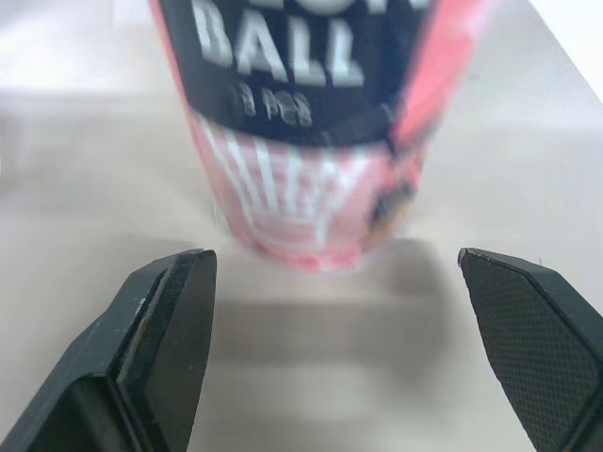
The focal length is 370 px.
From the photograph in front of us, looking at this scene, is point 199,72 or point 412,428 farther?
point 412,428

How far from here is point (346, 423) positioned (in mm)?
84

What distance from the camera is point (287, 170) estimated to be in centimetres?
6.8

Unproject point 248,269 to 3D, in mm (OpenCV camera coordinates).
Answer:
(-15, 12, 104)

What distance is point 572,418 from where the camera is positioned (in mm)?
61

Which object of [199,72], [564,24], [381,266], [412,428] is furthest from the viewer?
[564,24]

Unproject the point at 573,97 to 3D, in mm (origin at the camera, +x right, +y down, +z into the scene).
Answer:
(104, -50, 141)

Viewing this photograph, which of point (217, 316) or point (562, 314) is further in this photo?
point (217, 316)

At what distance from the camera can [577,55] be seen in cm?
15.6

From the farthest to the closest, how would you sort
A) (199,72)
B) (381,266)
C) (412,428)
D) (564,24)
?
(564,24) → (381,266) → (412,428) → (199,72)

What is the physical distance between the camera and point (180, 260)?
7.8 centimetres

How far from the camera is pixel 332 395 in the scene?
8.8 centimetres

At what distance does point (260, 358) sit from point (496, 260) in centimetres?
6.0

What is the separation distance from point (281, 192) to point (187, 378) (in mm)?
40

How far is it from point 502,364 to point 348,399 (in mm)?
35

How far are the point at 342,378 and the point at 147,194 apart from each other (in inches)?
3.06

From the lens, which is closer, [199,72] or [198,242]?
[199,72]

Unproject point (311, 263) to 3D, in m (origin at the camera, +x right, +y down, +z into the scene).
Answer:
(0.002, 0.010, 0.101)

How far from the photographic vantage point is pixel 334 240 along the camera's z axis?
91 mm

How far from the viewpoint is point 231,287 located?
0.330 ft

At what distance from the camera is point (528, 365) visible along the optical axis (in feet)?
0.237

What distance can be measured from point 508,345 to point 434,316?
0.071 feet
